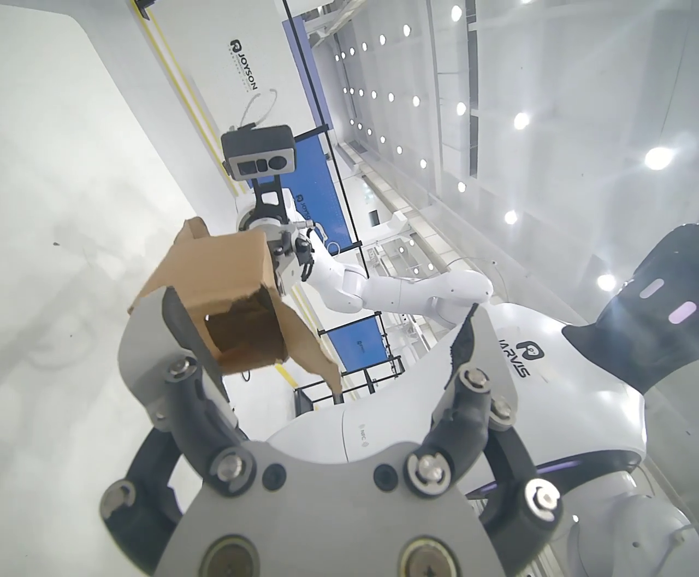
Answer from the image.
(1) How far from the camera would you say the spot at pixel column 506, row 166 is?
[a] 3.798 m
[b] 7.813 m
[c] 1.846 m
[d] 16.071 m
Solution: [a]
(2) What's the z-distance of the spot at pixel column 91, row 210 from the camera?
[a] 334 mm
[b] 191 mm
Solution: [a]
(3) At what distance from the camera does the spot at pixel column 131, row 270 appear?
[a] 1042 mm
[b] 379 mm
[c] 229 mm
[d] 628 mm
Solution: [b]
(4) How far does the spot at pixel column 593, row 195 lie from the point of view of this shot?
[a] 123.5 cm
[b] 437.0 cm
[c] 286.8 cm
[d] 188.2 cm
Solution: [c]
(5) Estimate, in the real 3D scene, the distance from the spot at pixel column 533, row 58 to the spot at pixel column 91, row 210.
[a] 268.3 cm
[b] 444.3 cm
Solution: [b]
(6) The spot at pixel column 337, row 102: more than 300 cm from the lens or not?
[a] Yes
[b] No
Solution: [a]
